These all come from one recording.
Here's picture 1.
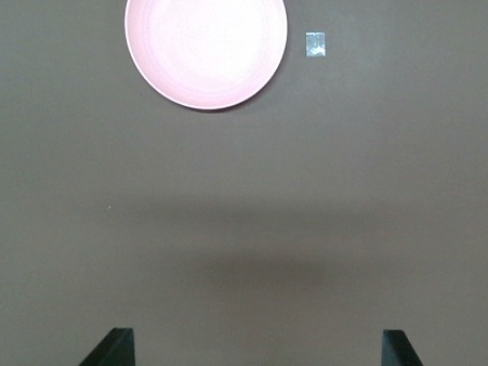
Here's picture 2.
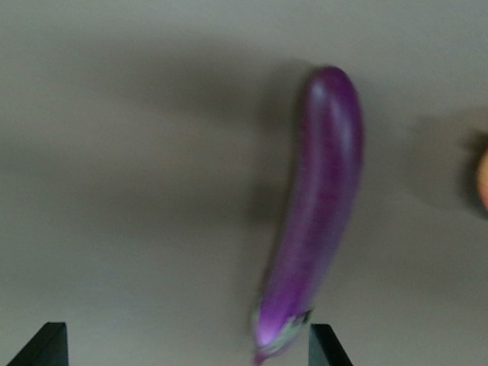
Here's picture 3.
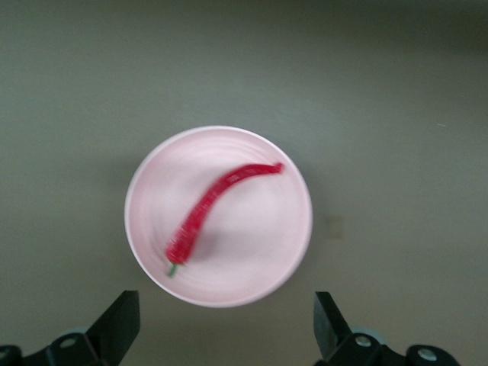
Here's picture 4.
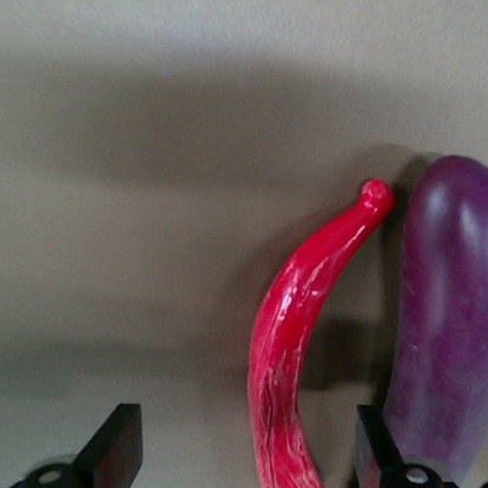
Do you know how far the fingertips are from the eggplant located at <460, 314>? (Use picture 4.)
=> 8.2 centimeters
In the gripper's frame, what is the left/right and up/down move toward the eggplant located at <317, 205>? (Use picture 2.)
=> 7.7 centimeters to the right and 3.4 centimeters up
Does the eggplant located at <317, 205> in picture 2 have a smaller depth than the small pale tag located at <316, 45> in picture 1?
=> yep
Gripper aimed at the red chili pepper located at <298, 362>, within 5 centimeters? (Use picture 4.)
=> yep
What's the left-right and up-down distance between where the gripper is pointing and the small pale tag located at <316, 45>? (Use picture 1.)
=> 4.9 centimeters to the right and 20.2 centimeters up
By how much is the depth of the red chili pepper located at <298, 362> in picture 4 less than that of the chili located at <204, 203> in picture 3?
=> 16.4 centimeters
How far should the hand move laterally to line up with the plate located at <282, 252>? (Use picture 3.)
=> 5.1 centimeters to the right
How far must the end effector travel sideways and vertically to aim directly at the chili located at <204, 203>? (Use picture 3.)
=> 3.6 centimeters to the left and 2.9 centimeters up
